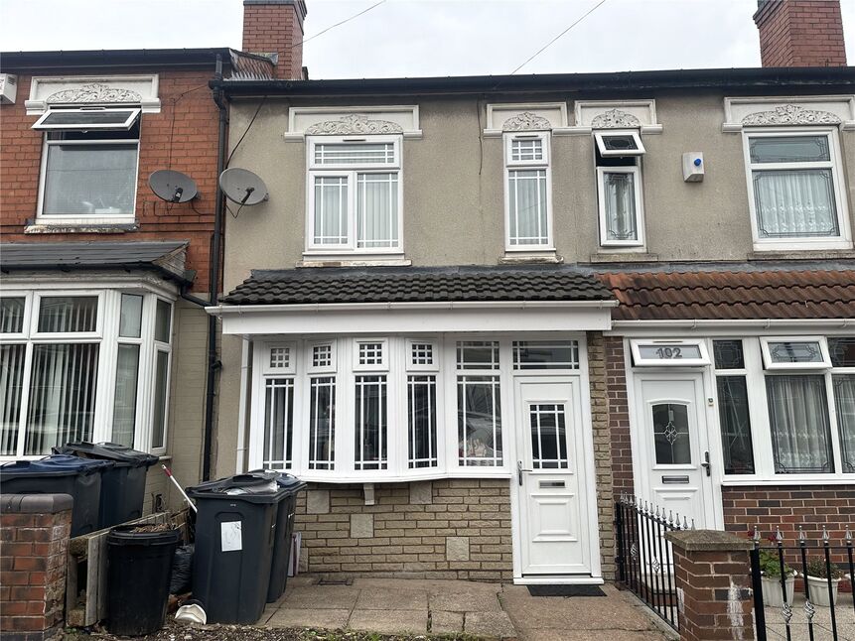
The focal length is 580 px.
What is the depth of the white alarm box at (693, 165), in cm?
741.8
